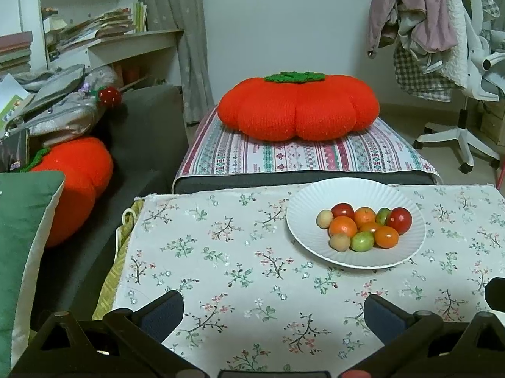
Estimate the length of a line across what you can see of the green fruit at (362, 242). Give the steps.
Real size: about 3.3 cm
Opposite edges: (350, 242), (374, 242)
Size in the image = 374 - 350 = 24 px
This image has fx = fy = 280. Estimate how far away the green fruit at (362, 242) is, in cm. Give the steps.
Depth = focal length * real size / size in the image = 280 * 3.3 / 24 = 38.5 cm
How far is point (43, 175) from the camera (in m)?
0.27
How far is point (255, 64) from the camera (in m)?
1.75
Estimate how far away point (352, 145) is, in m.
0.55
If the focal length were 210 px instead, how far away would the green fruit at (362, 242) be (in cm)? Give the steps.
Depth = focal length * real size / size in the image = 210 * 3.3 / 24 = 28.9 cm
